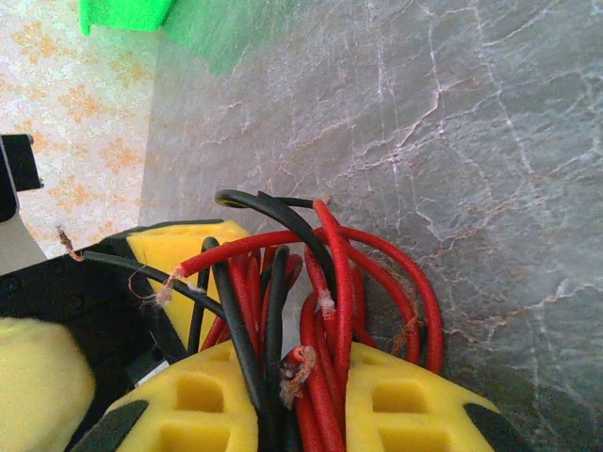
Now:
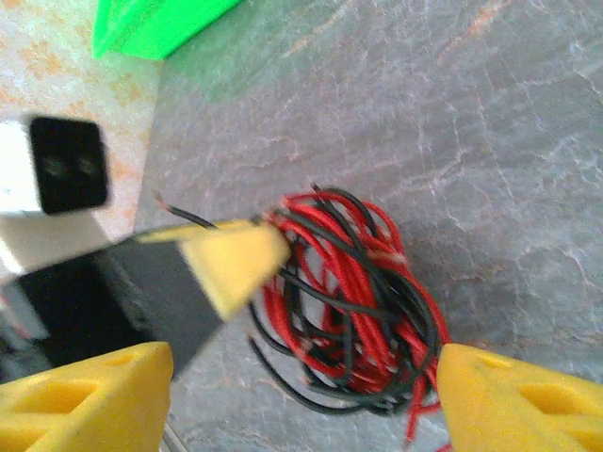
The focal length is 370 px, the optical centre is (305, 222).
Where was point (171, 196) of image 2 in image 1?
[160, 182]
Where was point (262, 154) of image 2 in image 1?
[220, 127]
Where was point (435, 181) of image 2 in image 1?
[398, 148]
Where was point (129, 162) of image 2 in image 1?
[137, 146]
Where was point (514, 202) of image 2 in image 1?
[532, 185]
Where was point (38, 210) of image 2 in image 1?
out of view
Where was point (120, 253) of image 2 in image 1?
moved
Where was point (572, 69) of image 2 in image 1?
out of view
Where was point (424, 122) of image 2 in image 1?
[385, 49]
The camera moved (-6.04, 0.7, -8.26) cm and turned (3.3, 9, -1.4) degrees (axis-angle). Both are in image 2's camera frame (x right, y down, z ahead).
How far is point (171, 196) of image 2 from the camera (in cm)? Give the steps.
Same point in image 1: (160, 182)
Lens distortion: small
Corrected for the turn = (160, 182) rotated by (-3.3, -9, 1.4) degrees = (90, 197)
Disparity in x = 90 - 171 = -81 px
Pixels from centre = 90 - 305 = -215 px
Depth = (focal length * move right - pixels from centre * move ahead) / disparity = (370 * (-6.04) - (-215) * (-8.26)) / (-81) = (-2234.8 - 1775.9) / (-81) = -4010.7 / (-81) = 49.5 cm
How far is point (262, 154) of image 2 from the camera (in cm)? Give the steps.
Same point in image 1: (220, 127)
Lens distortion: small
Corrected for the turn = (220, 127) rotated by (-3.3, -9, 1.4) degrees = (160, 142)
Disparity in x = 160 - 262 = -102 px
Pixels from centre = 160 - 305 = -145 px
Depth = (focal length * move right - pixels from centre * move ahead) / disparity = (370 * (-6.04) - (-145) * (-8.26)) / (-102) = (-2234.8 - 1197.7) / (-102) = -3432.5 / (-102) = 33.7 cm
